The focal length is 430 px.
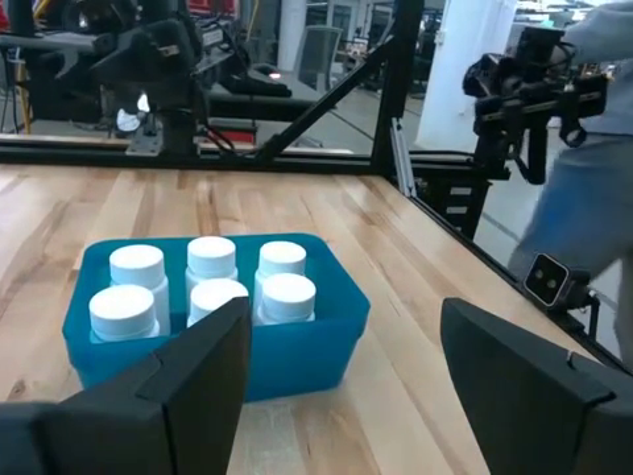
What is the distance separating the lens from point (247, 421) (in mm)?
312

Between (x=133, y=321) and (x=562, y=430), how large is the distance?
25.0 centimetres

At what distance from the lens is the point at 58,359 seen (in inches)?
13.63

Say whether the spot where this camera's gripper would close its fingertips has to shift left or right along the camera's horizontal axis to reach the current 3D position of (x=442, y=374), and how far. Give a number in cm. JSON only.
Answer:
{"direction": "right", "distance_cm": 10.6}

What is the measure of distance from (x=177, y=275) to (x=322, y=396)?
0.537ft

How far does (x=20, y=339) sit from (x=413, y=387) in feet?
1.118

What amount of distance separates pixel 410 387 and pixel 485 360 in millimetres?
302

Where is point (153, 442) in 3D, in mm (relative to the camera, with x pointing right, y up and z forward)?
(-21, -26, 53)

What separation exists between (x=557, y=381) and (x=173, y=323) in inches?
13.19

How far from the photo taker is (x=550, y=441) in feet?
0.216

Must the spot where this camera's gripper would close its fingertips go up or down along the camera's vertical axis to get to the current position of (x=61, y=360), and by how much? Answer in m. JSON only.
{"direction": "down", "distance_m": 0.082}

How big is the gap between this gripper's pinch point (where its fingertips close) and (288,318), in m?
0.214

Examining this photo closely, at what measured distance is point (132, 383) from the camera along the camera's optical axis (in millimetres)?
63

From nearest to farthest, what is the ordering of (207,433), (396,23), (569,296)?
(207,433) → (569,296) → (396,23)

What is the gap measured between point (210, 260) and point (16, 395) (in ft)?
0.567

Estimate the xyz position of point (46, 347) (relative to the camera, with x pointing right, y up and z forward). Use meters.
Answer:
(-0.230, -0.094, 0.357)

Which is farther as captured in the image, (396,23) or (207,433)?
(396,23)

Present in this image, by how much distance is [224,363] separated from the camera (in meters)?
0.081

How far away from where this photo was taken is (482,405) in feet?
0.283

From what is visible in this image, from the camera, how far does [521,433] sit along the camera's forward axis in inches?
2.87

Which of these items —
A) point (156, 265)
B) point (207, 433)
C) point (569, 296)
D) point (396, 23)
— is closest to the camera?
point (207, 433)

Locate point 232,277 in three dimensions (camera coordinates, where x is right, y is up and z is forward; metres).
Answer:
(-0.067, -0.032, 0.341)

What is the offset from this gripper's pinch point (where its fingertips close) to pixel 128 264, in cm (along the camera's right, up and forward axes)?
(-14.4, 0.1, 19.4)

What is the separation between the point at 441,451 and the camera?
307 millimetres

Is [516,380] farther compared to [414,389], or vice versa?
[414,389]

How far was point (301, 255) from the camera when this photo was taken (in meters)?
0.364

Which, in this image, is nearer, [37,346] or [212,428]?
[212,428]
